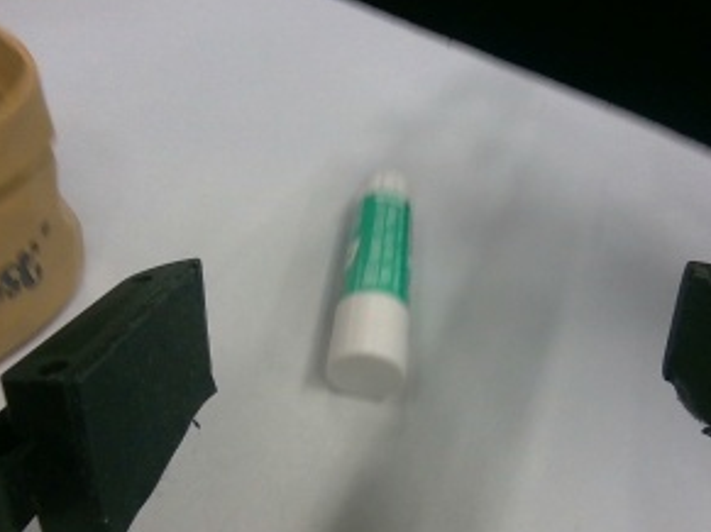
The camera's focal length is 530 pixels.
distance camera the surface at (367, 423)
about 172 mm
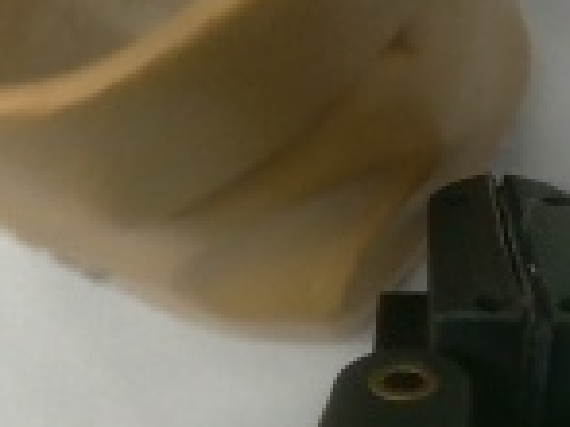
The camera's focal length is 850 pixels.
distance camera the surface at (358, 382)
about 70 mm
